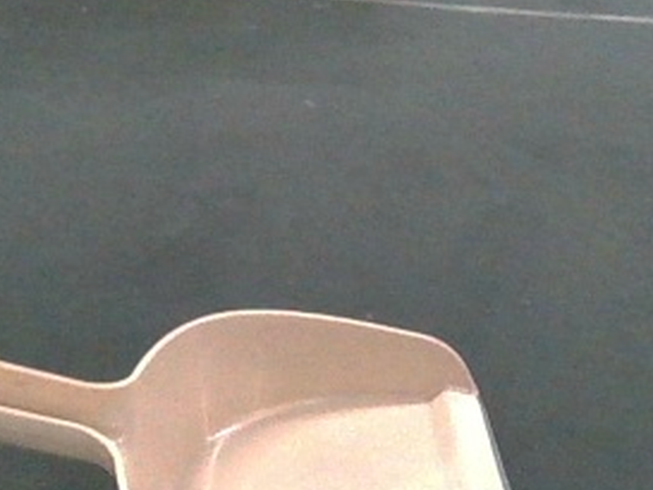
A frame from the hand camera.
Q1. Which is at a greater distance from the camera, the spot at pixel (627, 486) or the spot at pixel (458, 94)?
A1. spot at pixel (458, 94)

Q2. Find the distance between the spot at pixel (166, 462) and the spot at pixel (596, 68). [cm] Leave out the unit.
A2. 88.6

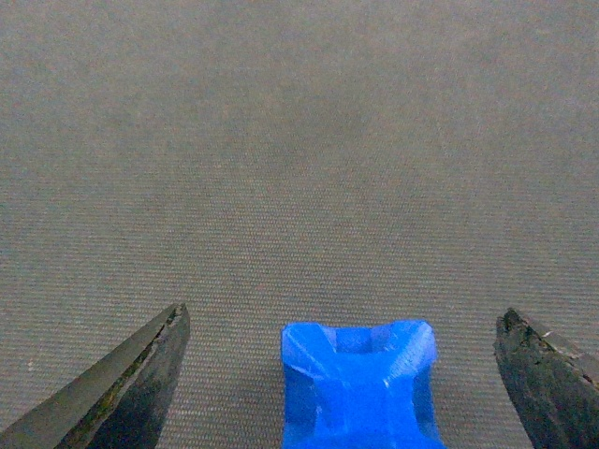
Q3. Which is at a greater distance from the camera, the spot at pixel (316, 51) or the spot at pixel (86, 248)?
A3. spot at pixel (316, 51)

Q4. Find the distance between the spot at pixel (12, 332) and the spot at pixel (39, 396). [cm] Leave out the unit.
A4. 3.9

